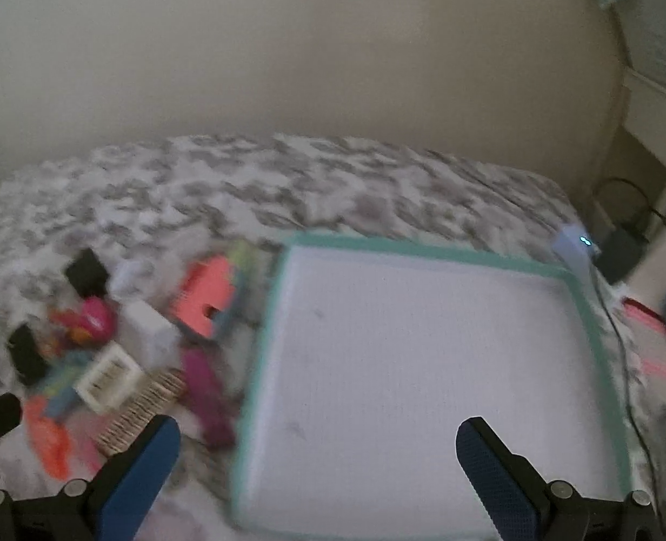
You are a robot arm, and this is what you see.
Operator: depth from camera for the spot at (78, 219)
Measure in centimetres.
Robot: It's roughly 36.5 cm from the lens.
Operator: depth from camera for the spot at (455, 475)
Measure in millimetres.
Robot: The depth is 177 mm.
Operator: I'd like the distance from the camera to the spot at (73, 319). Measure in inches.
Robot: Looks like 8.6 in.
